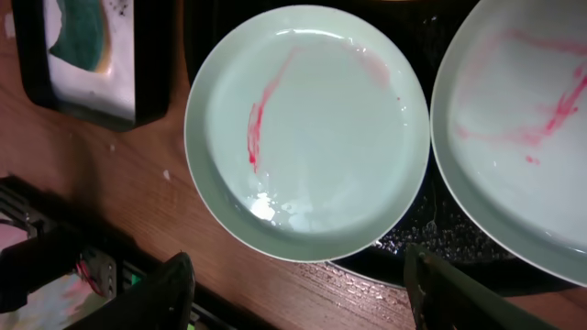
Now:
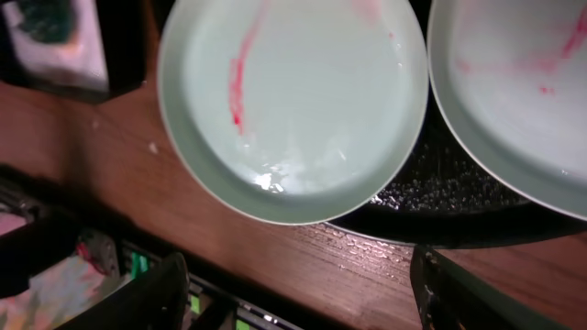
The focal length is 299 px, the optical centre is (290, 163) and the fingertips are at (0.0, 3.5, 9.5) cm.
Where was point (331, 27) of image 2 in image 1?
[345, 87]
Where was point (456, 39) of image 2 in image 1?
[455, 109]
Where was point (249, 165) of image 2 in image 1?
[260, 201]
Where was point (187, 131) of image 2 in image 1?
[205, 164]
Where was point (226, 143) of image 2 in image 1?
[240, 179]
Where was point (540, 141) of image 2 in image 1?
[526, 203]
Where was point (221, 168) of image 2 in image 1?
[233, 201]
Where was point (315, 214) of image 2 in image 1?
[319, 254]
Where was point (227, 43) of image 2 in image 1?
[251, 90]
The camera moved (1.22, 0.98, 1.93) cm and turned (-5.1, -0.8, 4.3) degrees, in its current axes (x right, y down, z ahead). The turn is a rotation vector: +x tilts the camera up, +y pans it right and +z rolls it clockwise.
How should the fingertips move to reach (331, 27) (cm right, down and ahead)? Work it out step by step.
Match in image 1: (345, 87)
Lens distortion: small
With the camera's turn undone = (345, 87) rotated by (5.1, 0.8, -4.3) degrees = (344, 53)
Shift in y = 53 - 27 = 26 px
Pixels from centre = 53 - 163 = -110 px
Depth = (focal length * move down - pixels from centre * move ahead) / shift = (299 * 0.98 - (-110) * 1.93) / 26 = (293.02 - (-212.3)) / 26 = 505.32 / 26 = 19.4 cm
Right of the camera = (x - centre x) * depth / focal length = (331 - 290) * 19.4 / 299 = 2.7 cm
Down from the camera = (y - centre y) * depth / focal length = (27 - 163) * 19.4 / 299 = -8.8 cm
From the fingertips = (right, down, depth) - fingertips = (2.7, -8.8, 19.4) - (0.0, 3.5, 9.5) = (2.7, -12.3, 9.9) cm
Would closing now pinch that exact spot? no
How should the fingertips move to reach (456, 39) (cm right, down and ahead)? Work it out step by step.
Match in image 1: (455, 109)
Lens distortion: small
With the camera's turn undone = (455, 109) rotated by (5.1, 0.8, -4.3) degrees = (459, 68)
Shift in y = 68 - 39 = 29 px
Pixels from centre = 68 - 163 = -95 px
Depth = (focal length * move down - pixels from centre * move ahead) / shift = (299 * 0.98 - (-95) * 1.93) / 29 = (293.02 - (-183.35)) / 29 = 476.37 / 29 = 16.4 cm
Right of the camera = (x - centre x) * depth / focal length = (456 - 290) * 16.4 / 299 = 9.1 cm
Down from the camera = (y - centre y) * depth / focal length = (39 - 163) * 16.4 / 299 = -6.8 cm
From the fingertips = (right, down, depth) - fingertips = (9.1, -6.8, 16.4) - (0.0, 3.5, 9.5) = (9.1, -10.3, 6.9) cm
Would closing now pinch that exact spot? no
